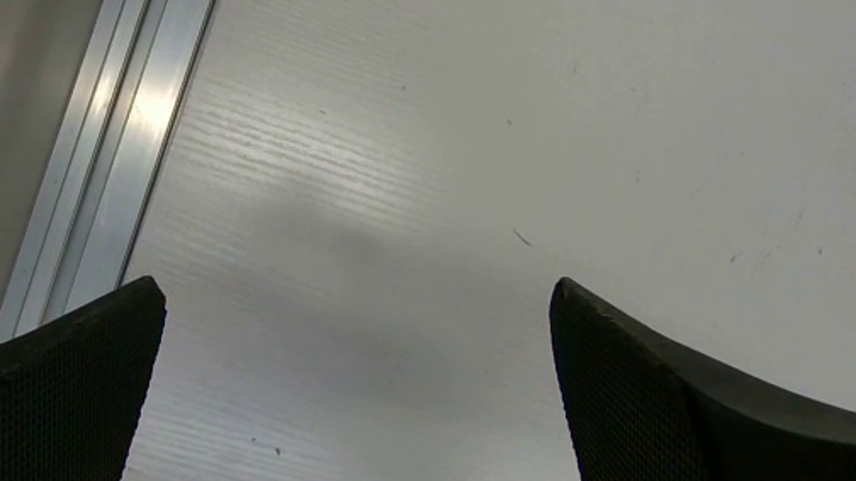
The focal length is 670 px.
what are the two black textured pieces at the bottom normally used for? gripping and holding objects
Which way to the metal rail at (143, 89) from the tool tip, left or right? The metal rail at (143, 89)? left.
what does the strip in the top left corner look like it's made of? It looks like bare metal, probably aluminium.
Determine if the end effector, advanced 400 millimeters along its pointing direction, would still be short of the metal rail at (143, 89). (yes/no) no
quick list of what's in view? white scuffed surface, silver rail, two black gripper fingers
